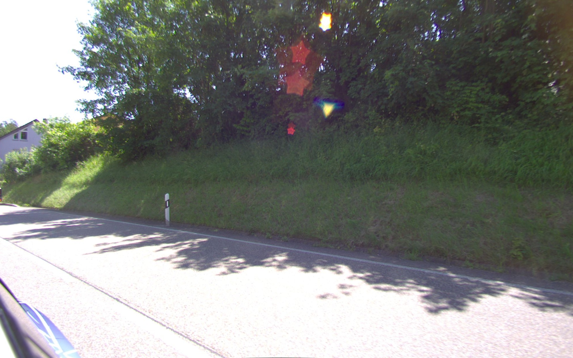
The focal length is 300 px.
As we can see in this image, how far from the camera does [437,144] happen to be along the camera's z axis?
7809mm

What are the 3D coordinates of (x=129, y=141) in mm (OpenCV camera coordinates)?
(-9481, -2188, 18468)

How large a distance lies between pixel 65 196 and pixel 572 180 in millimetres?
23306

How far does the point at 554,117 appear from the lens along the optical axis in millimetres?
7171

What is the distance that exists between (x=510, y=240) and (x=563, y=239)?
0.71 m

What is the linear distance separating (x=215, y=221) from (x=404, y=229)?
233 inches

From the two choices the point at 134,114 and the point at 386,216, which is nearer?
the point at 386,216

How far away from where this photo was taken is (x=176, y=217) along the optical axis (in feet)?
36.6

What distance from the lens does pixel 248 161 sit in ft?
39.4

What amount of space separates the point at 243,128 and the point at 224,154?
1529 mm

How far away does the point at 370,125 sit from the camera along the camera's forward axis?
10.2 metres

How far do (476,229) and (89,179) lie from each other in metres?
20.6

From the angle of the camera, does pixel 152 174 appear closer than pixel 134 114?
Yes

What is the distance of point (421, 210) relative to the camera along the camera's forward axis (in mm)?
6564

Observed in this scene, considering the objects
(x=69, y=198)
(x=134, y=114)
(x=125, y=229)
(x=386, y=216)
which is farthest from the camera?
(x=134, y=114)

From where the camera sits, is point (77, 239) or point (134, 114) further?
point (134, 114)

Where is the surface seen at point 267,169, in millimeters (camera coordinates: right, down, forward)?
(-522, -315, 10656)

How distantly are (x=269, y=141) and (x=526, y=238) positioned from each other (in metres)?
9.47

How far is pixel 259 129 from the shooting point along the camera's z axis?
13.8 metres

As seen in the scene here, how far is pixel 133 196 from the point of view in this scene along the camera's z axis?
14498mm

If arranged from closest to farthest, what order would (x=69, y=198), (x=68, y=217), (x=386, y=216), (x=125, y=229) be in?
1. (x=386, y=216)
2. (x=125, y=229)
3. (x=68, y=217)
4. (x=69, y=198)

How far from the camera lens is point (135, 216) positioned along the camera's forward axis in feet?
42.1

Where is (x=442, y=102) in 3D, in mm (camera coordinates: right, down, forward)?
(4577, -2082, 8485)
